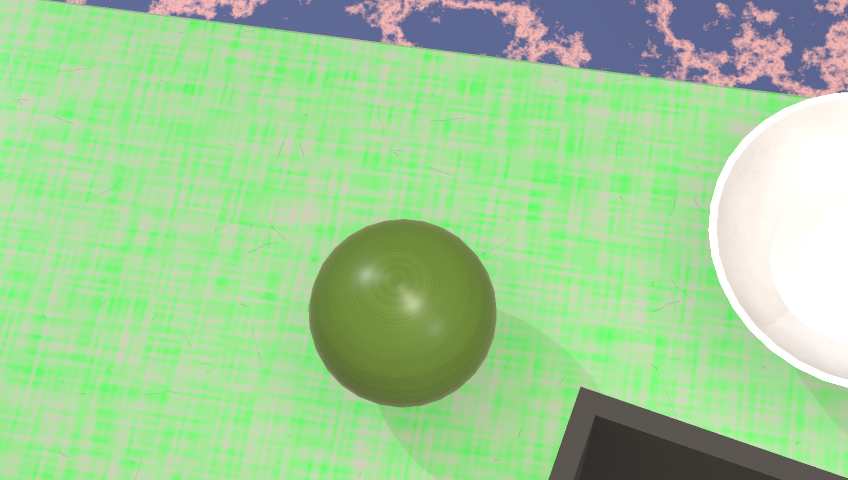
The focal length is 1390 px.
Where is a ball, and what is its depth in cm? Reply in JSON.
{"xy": [402, 313], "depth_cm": 50.2}
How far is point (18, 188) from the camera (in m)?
0.607
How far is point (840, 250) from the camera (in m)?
0.573
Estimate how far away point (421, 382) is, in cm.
51.2
